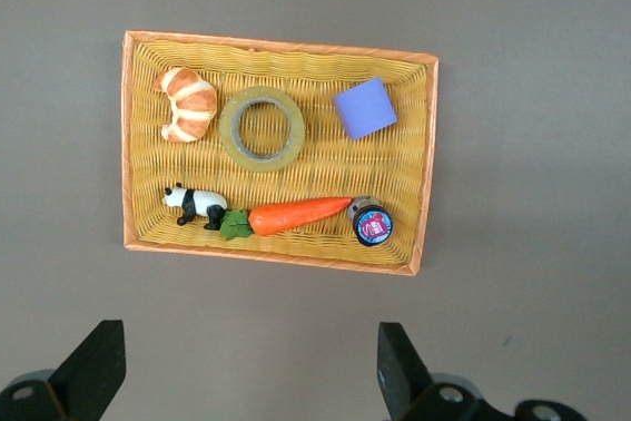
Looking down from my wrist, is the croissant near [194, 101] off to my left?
yes
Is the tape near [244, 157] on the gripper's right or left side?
left
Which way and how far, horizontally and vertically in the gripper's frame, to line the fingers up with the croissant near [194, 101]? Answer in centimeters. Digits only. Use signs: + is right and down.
-10.0, -13.5
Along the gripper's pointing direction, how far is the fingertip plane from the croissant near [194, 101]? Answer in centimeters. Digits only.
40.9
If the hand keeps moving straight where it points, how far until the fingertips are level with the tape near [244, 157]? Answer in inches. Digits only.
16.4
